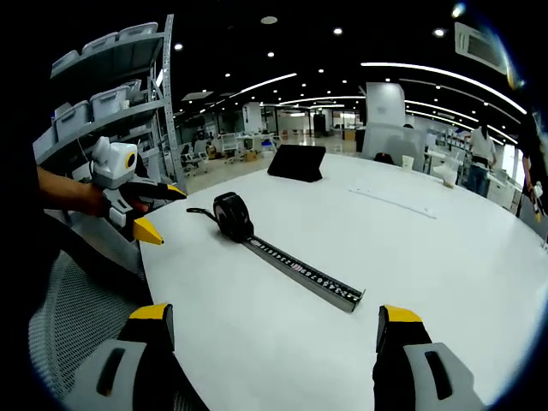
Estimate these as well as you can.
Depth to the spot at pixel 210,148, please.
174.0 in
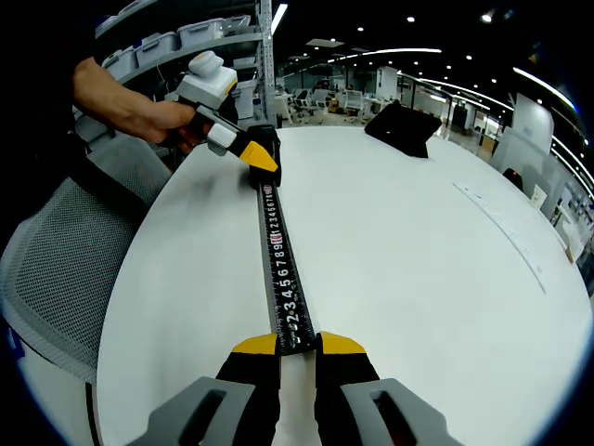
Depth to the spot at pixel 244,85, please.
33.2 in
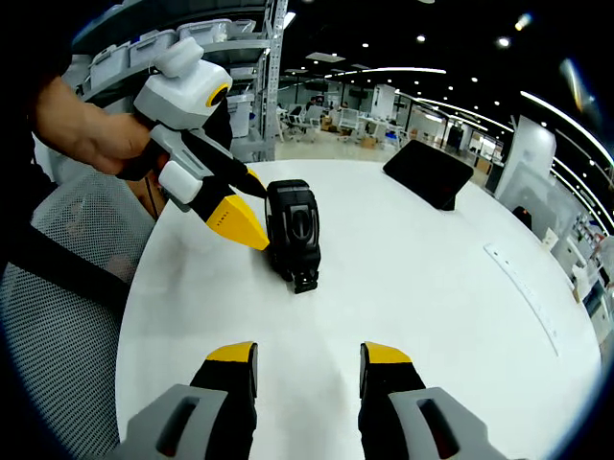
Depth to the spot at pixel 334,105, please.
173.5 in
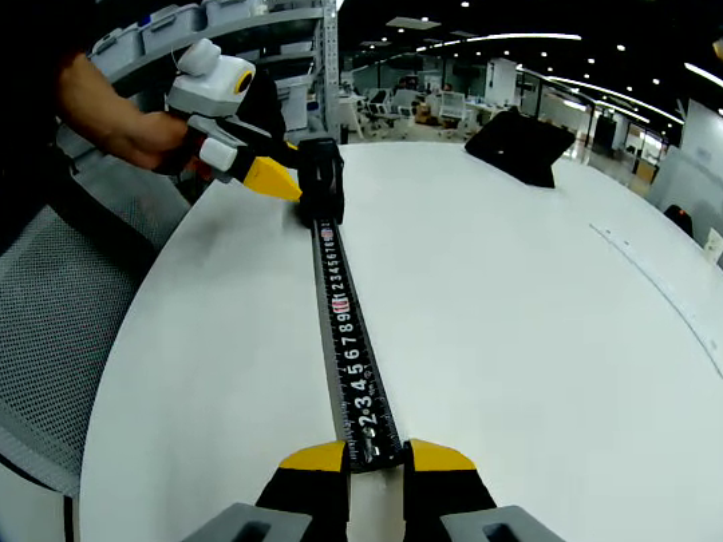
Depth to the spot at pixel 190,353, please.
6.5 in
